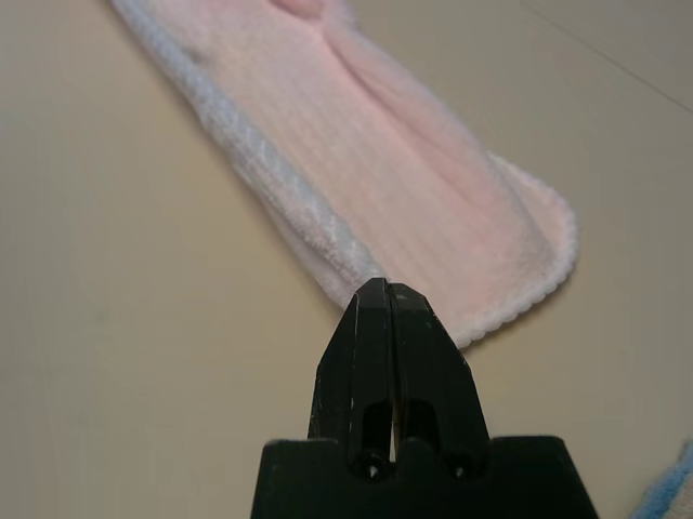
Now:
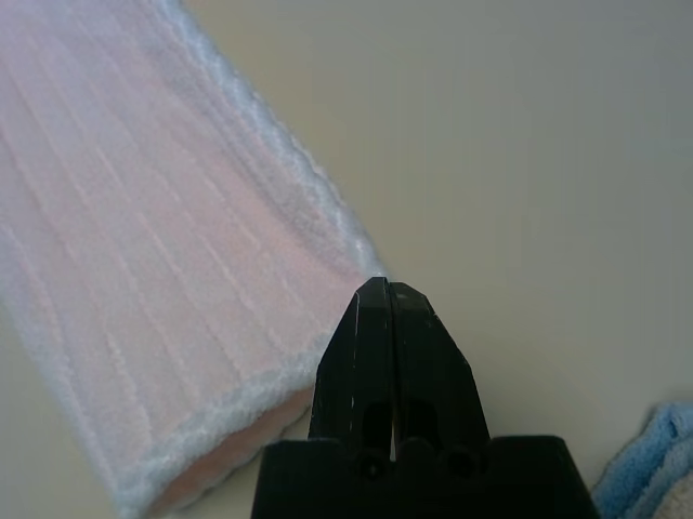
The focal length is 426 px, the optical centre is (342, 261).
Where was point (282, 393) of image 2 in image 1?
hidden
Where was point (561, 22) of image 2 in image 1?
[580, 123]
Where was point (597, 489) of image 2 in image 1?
[636, 507]
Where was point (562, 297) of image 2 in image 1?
[592, 338]
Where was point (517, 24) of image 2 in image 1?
[542, 124]
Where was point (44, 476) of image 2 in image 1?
[159, 439]
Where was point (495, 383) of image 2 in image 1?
[533, 404]
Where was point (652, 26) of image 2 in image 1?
[661, 127]
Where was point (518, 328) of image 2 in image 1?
[552, 360]
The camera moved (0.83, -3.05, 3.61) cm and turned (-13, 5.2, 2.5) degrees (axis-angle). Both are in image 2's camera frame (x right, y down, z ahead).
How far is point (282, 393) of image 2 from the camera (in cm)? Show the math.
Match in image 1: hidden, so can't triangulate
Depth ~ 13.7 cm
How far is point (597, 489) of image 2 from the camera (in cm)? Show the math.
Match in image 1: (636, 507)
Lens distortion: small
With the camera's turn undone = (636, 507) rotated by (13, -5.2, -2.5) degrees = (566, 372)
Parallax in y = 372 - 489 = -117 px
Pixels from centre = 372 - 261 = 111 px
Depth = (focal length * move down - pixels from centre * move ahead) / parallax = (426 * (-3.05) - 111 * 3.61) / (-117) = (-1299.3 - 400.71) / (-117) = -1700.01 / (-117) = 14.5 cm
